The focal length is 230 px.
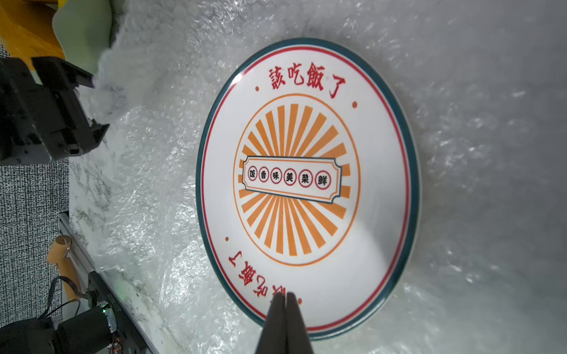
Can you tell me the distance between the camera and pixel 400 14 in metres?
0.125

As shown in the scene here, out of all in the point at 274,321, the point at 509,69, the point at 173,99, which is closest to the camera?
the point at 274,321

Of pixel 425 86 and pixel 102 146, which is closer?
pixel 425 86

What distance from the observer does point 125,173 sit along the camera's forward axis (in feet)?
1.106

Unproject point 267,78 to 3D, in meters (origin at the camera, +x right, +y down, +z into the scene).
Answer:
(-0.012, -0.069, 0.172)

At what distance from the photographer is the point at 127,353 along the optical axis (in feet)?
1.173

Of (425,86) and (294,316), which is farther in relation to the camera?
(425,86)

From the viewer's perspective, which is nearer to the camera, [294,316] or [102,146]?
[294,316]

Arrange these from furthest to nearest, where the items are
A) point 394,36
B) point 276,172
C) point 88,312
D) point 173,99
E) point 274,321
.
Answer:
point 88,312, point 173,99, point 276,172, point 394,36, point 274,321

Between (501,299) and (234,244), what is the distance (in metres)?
0.176

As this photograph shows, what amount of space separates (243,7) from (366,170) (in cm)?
16.1

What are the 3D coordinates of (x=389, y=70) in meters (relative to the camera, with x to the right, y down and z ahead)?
(0.060, -0.056, 0.129)

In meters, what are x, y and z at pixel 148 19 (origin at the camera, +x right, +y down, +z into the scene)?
(-0.159, -0.173, 0.274)

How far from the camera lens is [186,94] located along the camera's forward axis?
24.1 cm

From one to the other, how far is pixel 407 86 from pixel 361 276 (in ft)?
0.345

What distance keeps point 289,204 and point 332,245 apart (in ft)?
0.135

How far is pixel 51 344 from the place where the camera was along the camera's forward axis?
32.8cm

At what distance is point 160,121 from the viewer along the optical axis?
0.273 meters

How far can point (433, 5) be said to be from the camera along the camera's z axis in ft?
0.382

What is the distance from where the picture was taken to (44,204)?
1.745 ft

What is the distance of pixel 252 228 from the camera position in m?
0.190

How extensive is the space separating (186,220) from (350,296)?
0.190 meters
